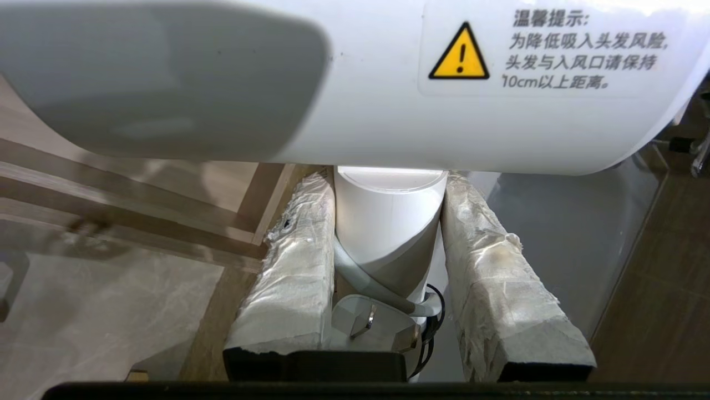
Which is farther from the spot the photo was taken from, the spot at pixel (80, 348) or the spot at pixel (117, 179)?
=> The spot at pixel (80, 348) lies farther out.
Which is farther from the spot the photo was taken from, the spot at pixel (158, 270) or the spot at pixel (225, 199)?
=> The spot at pixel (158, 270) lies farther out.
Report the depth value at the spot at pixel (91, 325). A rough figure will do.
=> Depth: 833 millimetres.
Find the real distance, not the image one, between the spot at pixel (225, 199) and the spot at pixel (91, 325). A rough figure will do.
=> Looks like 532 millimetres.
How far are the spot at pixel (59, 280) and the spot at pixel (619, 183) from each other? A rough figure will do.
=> 1252 millimetres
